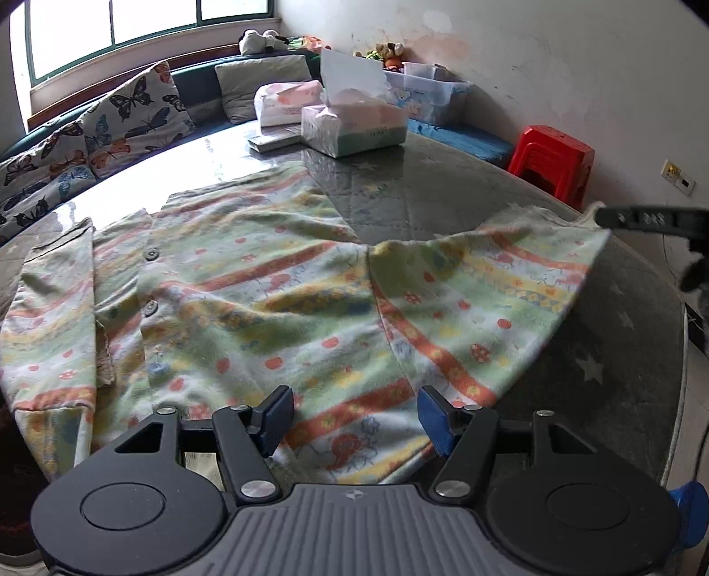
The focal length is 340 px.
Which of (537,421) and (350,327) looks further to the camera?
(350,327)

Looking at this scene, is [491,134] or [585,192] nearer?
[585,192]

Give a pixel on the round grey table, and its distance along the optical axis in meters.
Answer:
[444,194], 0.345 meters

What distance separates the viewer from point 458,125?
1.566 m

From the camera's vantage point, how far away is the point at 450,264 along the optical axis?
0.249 meters

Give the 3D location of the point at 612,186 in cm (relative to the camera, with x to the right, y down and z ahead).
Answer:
(119.4, -50.1, 116.0)

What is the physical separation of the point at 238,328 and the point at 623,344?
29.0cm

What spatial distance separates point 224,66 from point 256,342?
2020 mm

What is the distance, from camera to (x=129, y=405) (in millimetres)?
152

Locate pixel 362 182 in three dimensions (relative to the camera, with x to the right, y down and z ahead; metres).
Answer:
(0.009, -0.116, 0.353)

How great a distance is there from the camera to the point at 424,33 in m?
1.480

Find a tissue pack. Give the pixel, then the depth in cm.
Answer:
(287,102), 48.9 cm

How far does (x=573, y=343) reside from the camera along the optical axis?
0.203m

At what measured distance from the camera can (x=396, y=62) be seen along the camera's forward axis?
5.371ft

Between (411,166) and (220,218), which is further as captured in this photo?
(411,166)

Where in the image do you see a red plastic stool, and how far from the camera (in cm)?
(551, 163), 110.4 cm

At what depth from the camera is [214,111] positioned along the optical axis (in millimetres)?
1642

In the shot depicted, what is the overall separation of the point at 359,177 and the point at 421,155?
0.410 ft

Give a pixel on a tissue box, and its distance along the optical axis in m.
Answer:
(354, 127), 0.381 m

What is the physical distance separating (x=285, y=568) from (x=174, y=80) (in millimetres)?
2081

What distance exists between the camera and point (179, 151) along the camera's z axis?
17.59 inches
